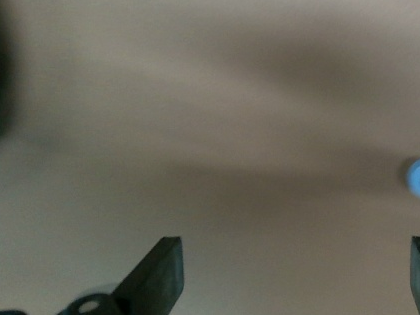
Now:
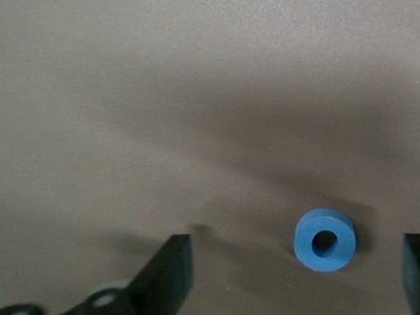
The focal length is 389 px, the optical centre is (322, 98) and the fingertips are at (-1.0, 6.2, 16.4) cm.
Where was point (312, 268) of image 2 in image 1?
[418, 196]
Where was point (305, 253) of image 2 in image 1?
[415, 187]
